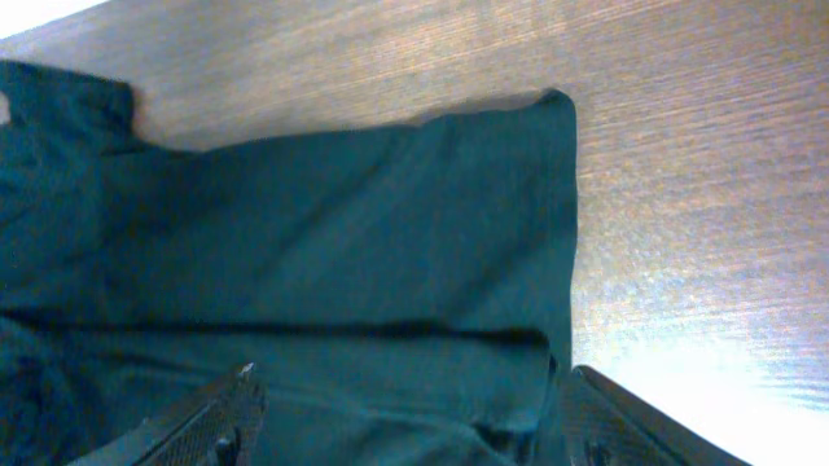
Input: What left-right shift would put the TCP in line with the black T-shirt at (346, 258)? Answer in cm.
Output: 4.9 cm left
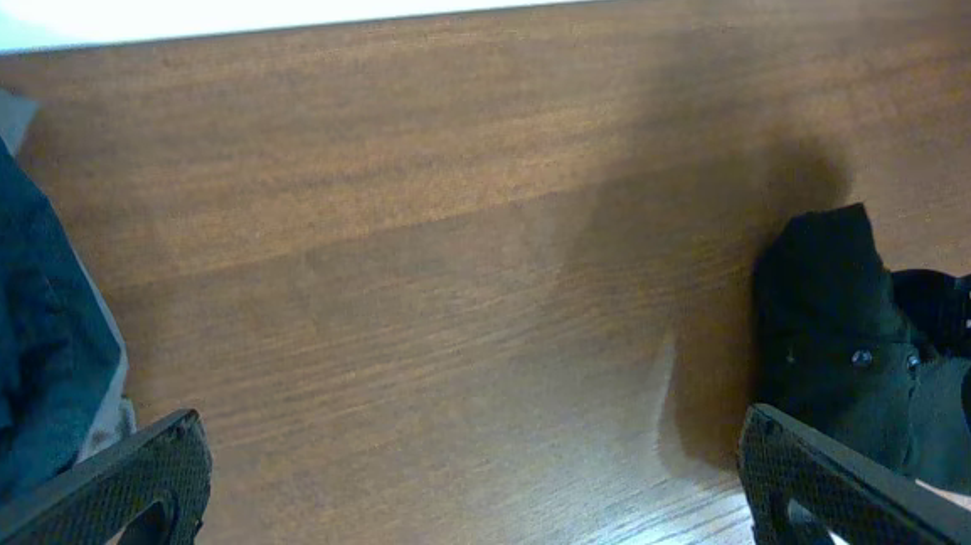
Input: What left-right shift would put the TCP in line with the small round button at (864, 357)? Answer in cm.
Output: 25.0 cm right
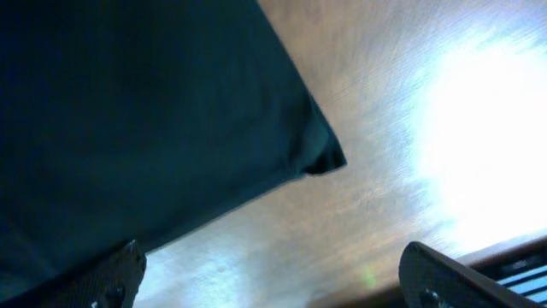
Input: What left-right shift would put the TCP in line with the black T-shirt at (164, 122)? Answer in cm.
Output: 10.1 cm left
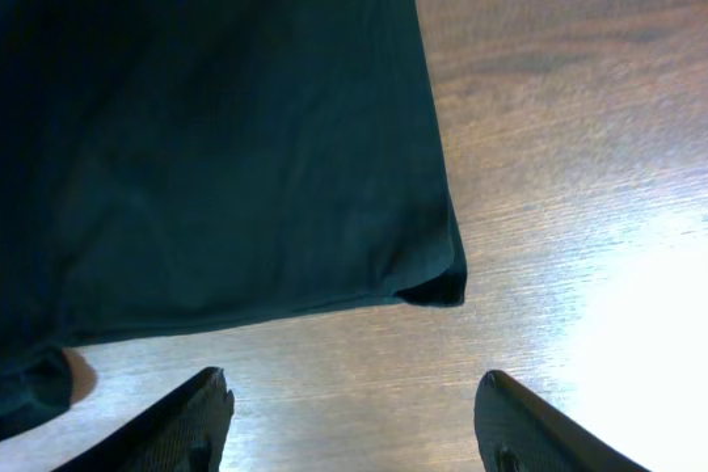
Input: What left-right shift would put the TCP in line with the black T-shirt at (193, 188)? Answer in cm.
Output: 11.2 cm left
